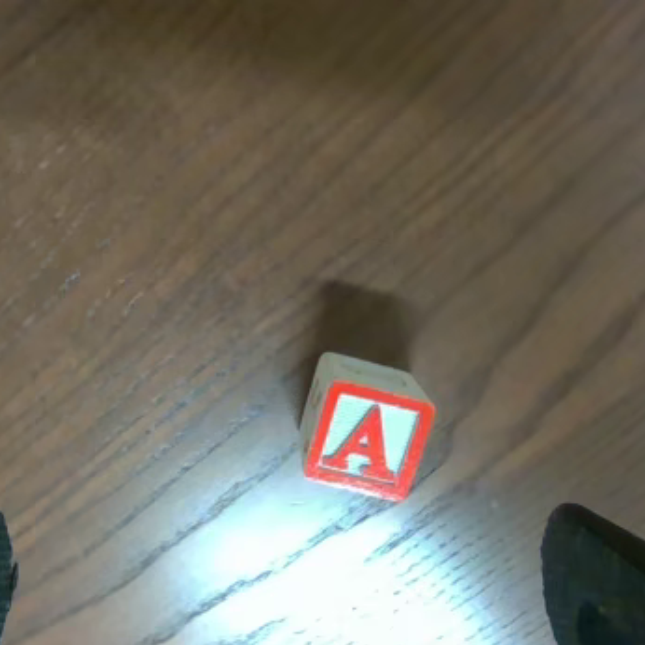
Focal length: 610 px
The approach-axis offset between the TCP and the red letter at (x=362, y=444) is 65 mm.
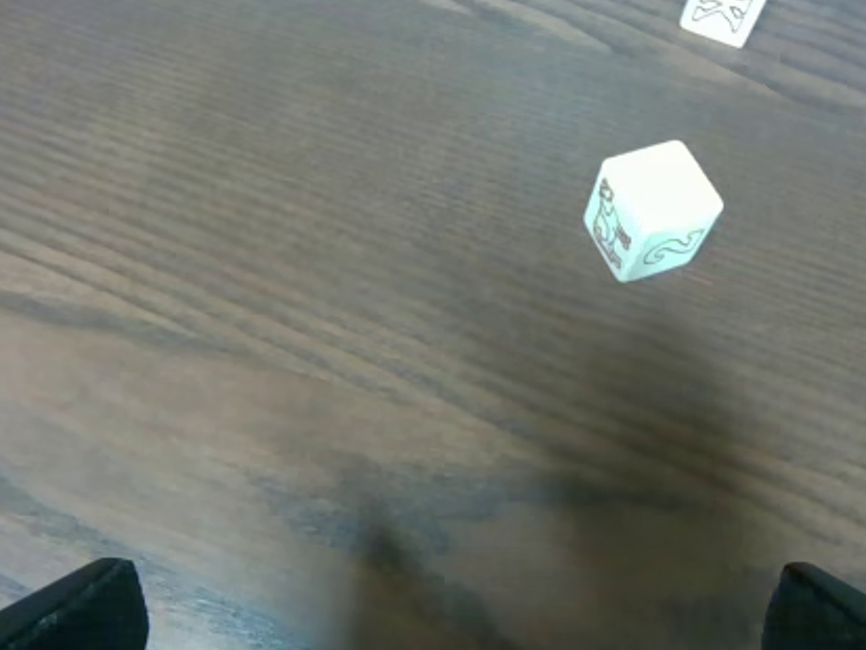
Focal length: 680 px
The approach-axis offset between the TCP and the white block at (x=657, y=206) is 136 mm.
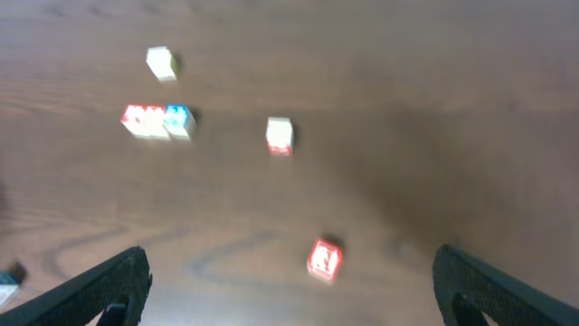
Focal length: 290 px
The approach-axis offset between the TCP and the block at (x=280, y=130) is 300 mm.
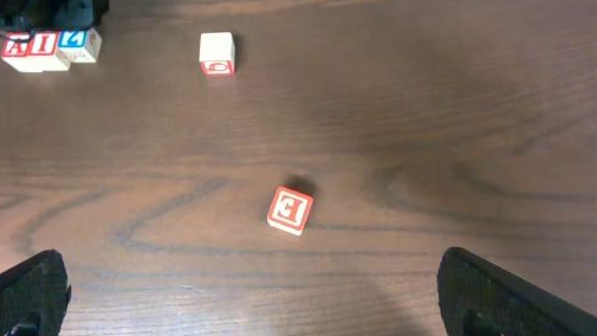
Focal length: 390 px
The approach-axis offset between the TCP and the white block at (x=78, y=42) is 316 mm.
